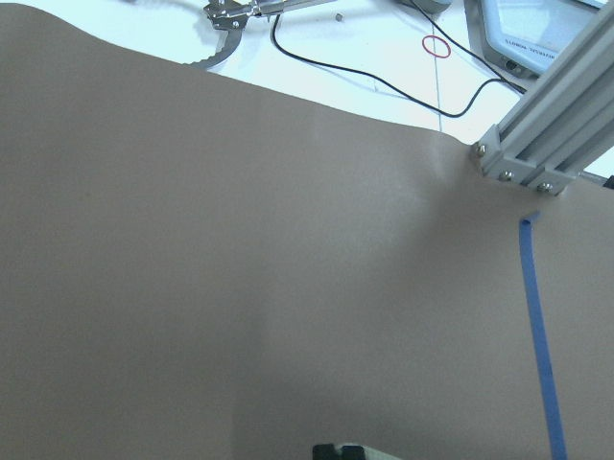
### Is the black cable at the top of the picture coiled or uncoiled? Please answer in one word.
Uncoiled

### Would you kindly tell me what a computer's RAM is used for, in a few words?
Temporarily holding data in use

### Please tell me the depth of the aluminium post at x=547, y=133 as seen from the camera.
28.9 cm

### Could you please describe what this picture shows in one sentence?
A mostly bare, brownish-grey surface fills the view, with a strip of blue tape and a metal post on the right, and cables, a metal tool and a clear-looking container on a white area behind it.

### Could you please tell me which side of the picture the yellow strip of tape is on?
The tape is blue, on the right.

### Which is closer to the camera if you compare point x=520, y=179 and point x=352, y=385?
point x=352, y=385

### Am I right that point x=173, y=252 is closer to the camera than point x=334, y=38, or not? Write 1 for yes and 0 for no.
1

